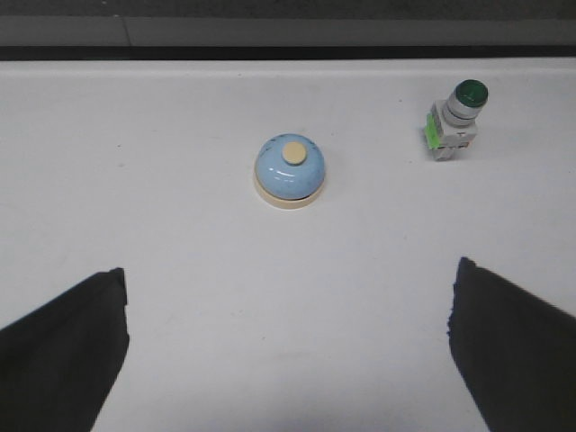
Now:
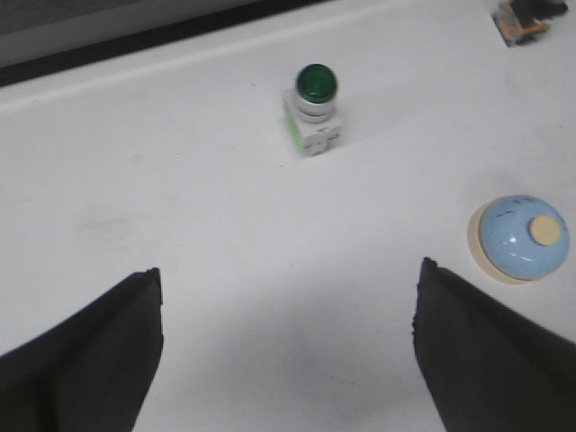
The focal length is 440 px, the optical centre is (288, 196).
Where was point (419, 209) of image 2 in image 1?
[523, 223]
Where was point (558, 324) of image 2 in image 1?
out of view
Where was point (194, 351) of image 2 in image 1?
[323, 276]
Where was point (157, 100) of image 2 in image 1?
[326, 95]
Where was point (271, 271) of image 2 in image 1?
[392, 236]
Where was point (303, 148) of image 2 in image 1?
[436, 149]
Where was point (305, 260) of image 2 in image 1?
[421, 235]
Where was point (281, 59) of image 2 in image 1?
[425, 89]
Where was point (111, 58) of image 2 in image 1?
[299, 59]
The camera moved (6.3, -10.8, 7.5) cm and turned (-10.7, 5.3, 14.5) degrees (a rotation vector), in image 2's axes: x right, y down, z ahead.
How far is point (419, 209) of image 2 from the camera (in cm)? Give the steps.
Match in image 1: (523, 223)
Lens distortion: small
With the camera's turn undone = (523, 223) rotated by (10.7, -5.3, -14.5) degrees = (466, 88)
Parallax in y = 88 - 209 = -121 px
Pixels from centre = 88 - 196 = -108 px
Depth = (focal length · move down - pixels from centre · move ahead) / parallax = (440 · (-10.8) - (-108) · 7.5) / (-121) = (-4752 - (-810)) / (-121) = -3942 / (-121) = 32.6 cm
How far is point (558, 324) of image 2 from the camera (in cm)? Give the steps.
Match in image 1: out of view, so can't triangulate
Estimated depth ≈ 31.2 cm
